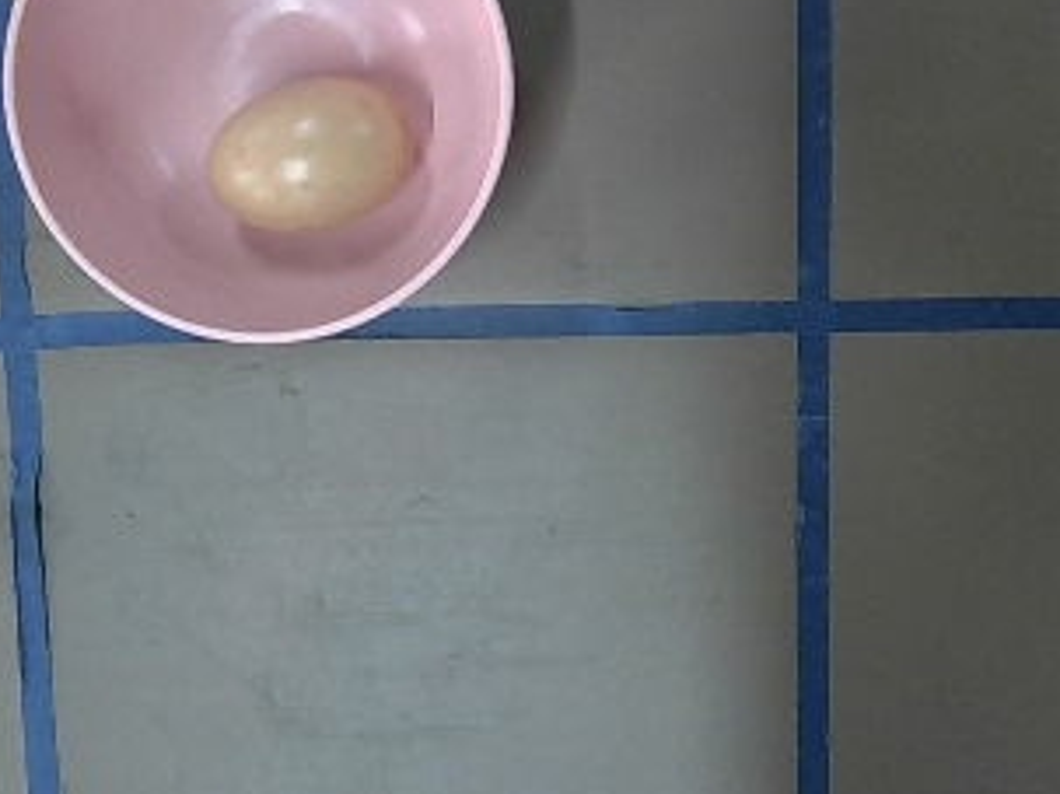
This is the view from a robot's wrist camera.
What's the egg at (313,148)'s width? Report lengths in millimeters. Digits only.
57
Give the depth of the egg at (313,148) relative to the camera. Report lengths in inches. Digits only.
17.7
